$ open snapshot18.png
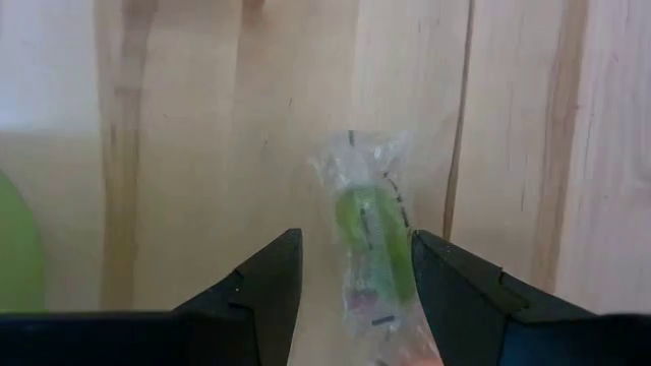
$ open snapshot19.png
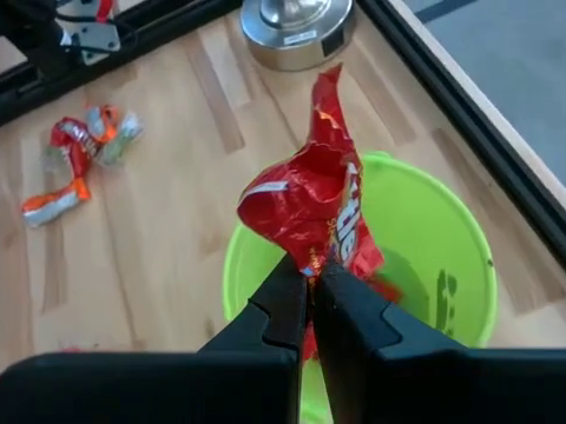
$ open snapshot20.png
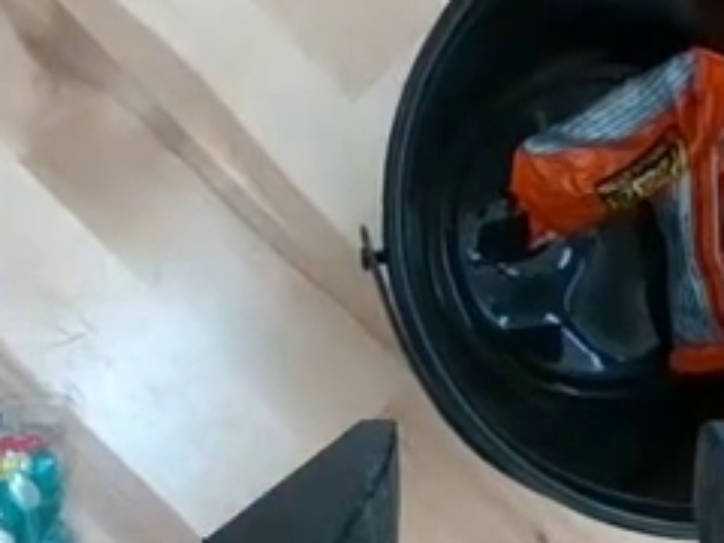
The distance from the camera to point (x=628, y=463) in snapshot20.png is 0.247 m.
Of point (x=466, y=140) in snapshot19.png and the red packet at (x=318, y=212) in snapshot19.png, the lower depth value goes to the red packet at (x=318, y=212) in snapshot19.png.
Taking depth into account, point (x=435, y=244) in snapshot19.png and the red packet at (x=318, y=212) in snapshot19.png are 0.182 m apart.
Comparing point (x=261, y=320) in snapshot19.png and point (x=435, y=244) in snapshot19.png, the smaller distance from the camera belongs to point (x=261, y=320) in snapshot19.png.
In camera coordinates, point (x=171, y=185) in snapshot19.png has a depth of 0.401 m.
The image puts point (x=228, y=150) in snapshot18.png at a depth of 0.123 m.
